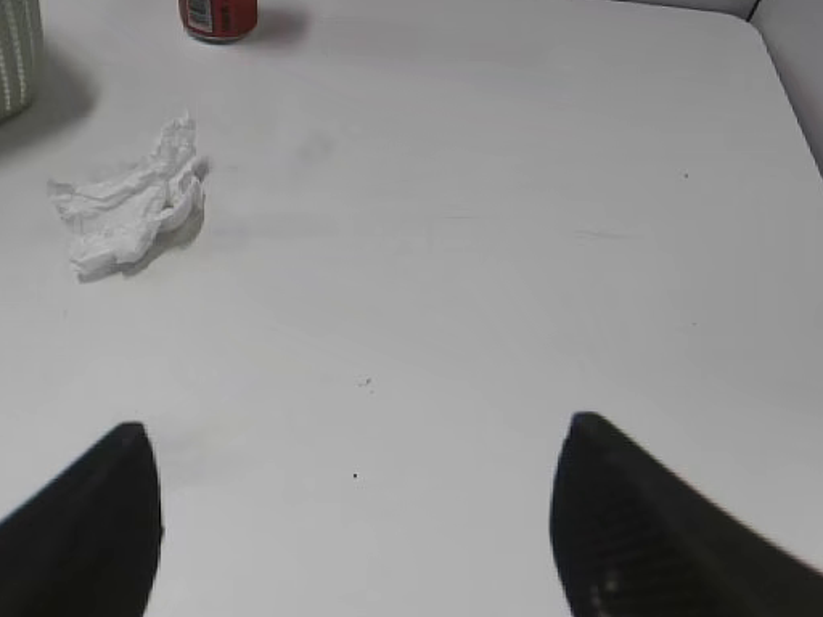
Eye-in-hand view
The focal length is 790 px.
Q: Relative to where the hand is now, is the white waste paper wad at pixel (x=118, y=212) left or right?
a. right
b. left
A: b.
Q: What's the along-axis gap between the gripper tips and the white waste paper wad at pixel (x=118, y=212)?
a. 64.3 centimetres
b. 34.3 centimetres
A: b.
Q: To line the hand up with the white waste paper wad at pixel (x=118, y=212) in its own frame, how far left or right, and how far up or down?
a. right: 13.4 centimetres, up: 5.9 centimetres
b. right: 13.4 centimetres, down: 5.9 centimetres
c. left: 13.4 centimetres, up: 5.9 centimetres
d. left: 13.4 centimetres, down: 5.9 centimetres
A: d.
